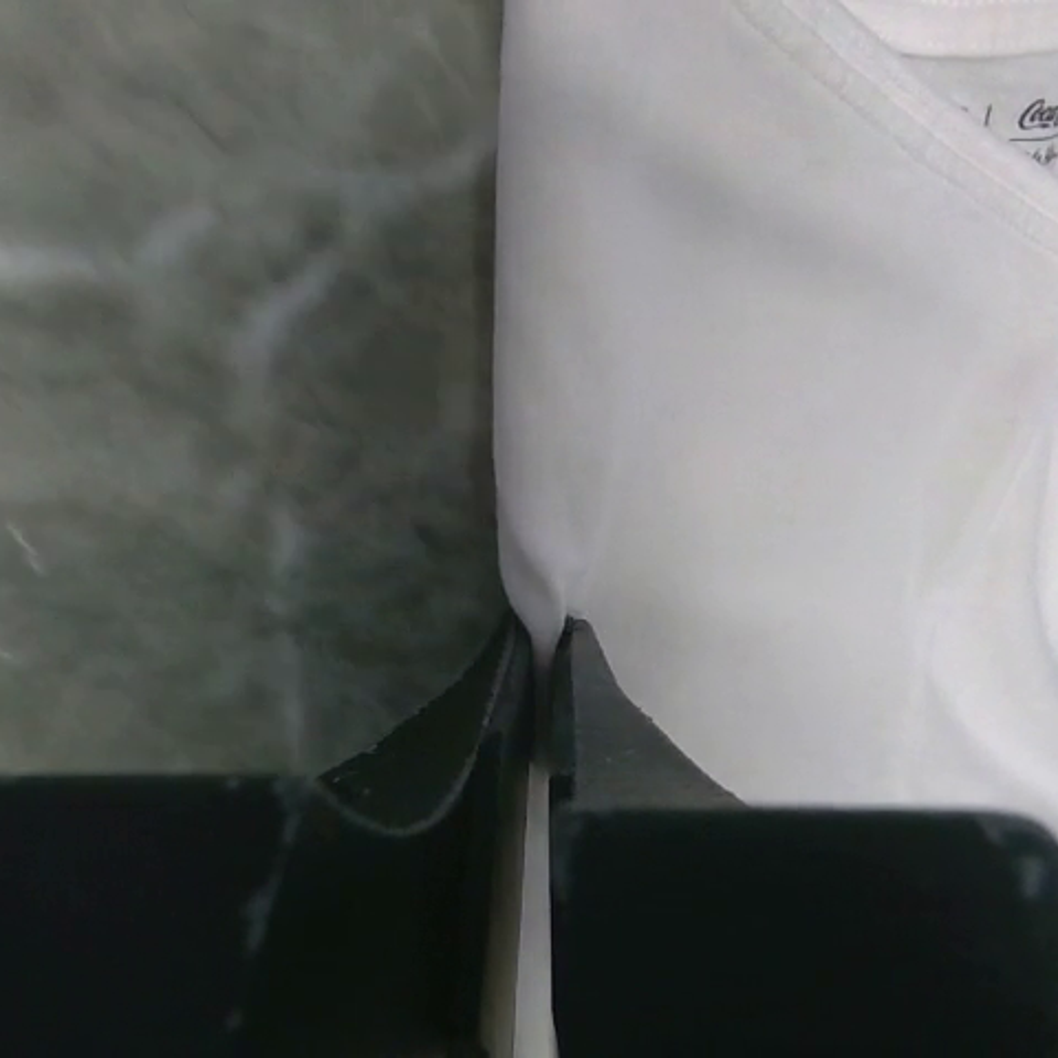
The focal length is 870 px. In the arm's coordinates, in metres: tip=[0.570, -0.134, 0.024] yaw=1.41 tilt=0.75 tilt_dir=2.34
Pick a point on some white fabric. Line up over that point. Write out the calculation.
White fabric: pixel (891, 441)
Where the gripper would land: (540, 630)
Offset right in the image ≈ 0.077 m
Offset up in the image ≈ 0.028 m
Image right, in the arm's axes = (cos(yaw), sin(yaw)) = (cos(1.41), sin(1.41)) = (0.160, 0.987)
Image up, in the arm's axes = (-sin(yaw), cos(yaw)) = (-0.987, 0.160)
Move = offset right * image right + offset up * image up = 0.077 * (0.160, 0.987) + 0.028 * (-0.987, 0.160) = (-0.015, 0.080) m
New position = tip + move = (0.570, -0.134) + (-0.015, 0.080) = (0.555, -0.054) m
Distance to move = sqrt((-0.015)^2 + 0.080^2) = 0.081 m
Lined up before the move (within 0.02 m)? 0.081 >= 0.02, so no
